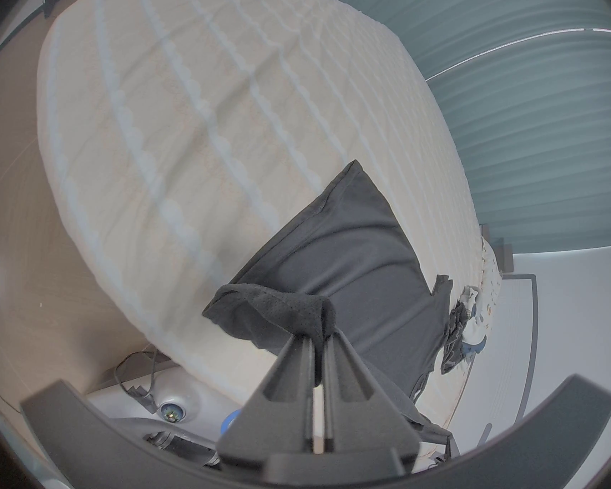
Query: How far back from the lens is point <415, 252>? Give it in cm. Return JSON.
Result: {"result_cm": 37.2}
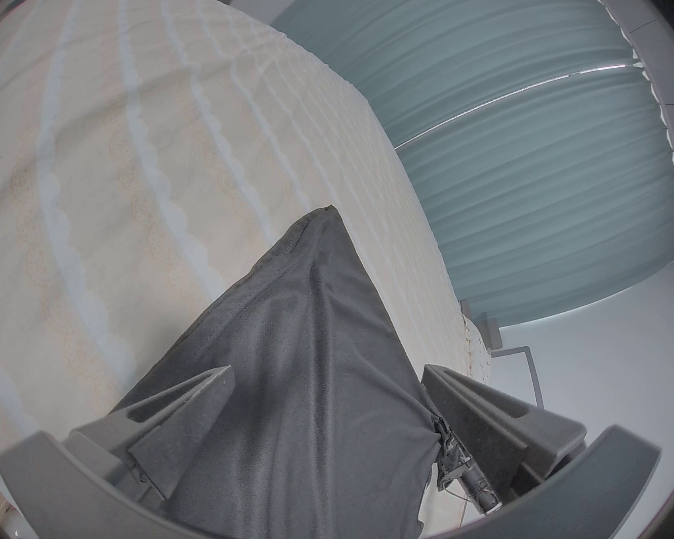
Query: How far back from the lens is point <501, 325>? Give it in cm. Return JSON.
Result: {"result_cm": 156.9}
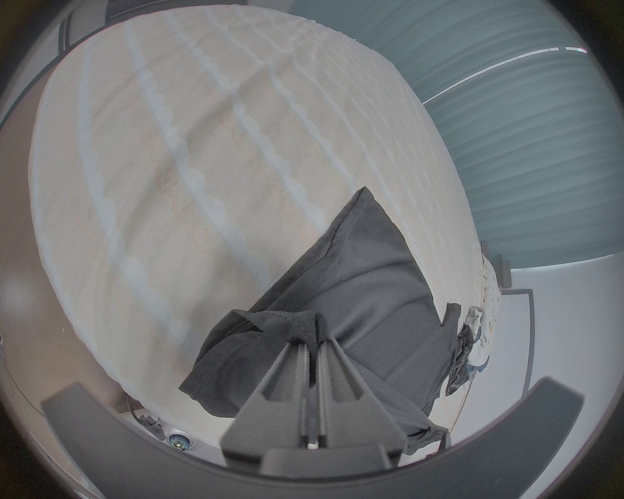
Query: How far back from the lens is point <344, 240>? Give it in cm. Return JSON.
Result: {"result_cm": 17.7}
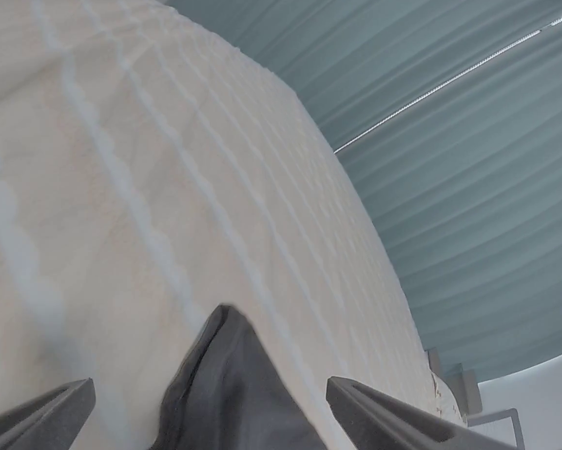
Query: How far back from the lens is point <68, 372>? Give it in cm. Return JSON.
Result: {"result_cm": 7.2}
